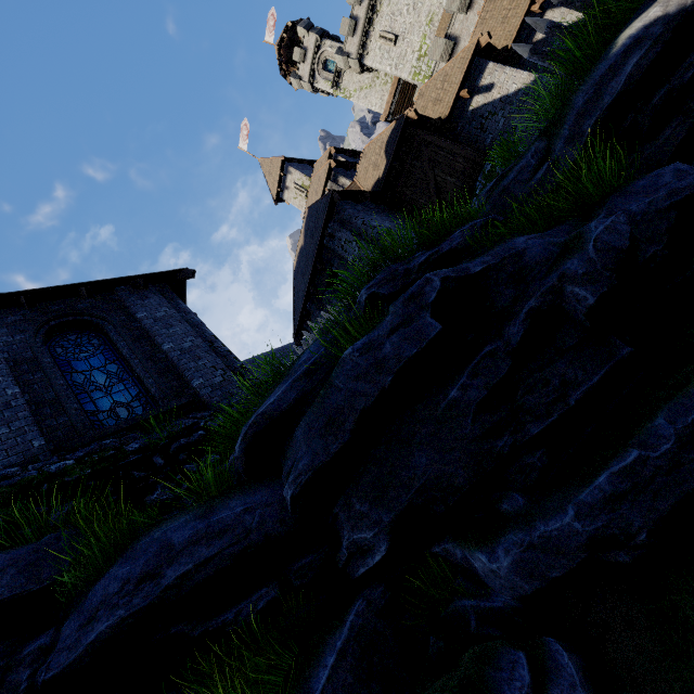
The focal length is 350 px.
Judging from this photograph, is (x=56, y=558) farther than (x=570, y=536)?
Yes

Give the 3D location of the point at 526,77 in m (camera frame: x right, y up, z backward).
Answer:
(6.86, 10.30, -13.26)

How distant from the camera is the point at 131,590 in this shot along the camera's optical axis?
366cm

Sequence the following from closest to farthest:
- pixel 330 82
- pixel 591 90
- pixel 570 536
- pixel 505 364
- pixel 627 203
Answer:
pixel 570 536 → pixel 505 364 → pixel 627 203 → pixel 591 90 → pixel 330 82

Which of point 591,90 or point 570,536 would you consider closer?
point 570,536

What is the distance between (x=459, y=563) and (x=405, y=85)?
46856 mm

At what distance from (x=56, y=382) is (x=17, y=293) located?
298cm

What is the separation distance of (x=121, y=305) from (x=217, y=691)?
9.88m

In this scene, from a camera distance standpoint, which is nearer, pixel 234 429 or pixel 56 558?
pixel 56 558

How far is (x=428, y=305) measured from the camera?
3572 mm

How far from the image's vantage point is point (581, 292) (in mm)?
3576

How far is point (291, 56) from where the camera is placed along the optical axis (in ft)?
161

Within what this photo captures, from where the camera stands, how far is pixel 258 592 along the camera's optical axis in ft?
12.6

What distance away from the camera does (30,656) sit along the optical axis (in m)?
3.58

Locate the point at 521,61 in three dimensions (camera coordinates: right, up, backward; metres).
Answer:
(7.74, 12.71, -15.44)

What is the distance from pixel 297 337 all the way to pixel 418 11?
120ft

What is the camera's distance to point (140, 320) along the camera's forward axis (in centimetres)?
953

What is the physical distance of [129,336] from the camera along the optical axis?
9.18 m

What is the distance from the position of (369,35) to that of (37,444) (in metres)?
46.8

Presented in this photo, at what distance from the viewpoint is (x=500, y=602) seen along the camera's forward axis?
12.9ft

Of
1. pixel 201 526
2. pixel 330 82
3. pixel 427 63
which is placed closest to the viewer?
pixel 201 526

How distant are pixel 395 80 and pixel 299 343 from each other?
37.3 meters

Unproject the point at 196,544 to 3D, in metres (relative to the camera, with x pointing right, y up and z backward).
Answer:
(-1.65, -2.18, -3.81)
